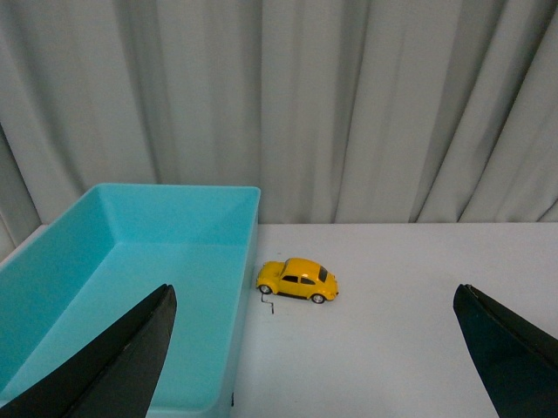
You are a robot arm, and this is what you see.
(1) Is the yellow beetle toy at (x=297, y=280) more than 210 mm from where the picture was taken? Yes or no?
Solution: Yes.
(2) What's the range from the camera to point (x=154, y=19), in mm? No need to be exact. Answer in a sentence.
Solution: Relative to the camera, point (x=154, y=19) sits at a depth of 429 mm.
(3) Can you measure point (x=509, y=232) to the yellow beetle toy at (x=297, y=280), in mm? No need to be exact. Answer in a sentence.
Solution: Between point (x=509, y=232) and the yellow beetle toy at (x=297, y=280), the distance is 403 mm.
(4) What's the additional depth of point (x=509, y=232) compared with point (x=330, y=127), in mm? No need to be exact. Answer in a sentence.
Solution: Along the optical axis, point (x=509, y=232) is offset behind point (x=330, y=127) by 90 mm.
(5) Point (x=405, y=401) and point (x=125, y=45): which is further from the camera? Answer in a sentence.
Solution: Looking at point (x=405, y=401) and point (x=125, y=45), the one further back is point (x=125, y=45).
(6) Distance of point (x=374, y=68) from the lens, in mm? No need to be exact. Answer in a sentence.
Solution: Point (x=374, y=68) sits 443 mm from the camera.
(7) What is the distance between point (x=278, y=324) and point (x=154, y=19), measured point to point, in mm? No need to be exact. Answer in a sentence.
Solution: The real-world distance between point (x=278, y=324) and point (x=154, y=19) is approximately 406 mm.
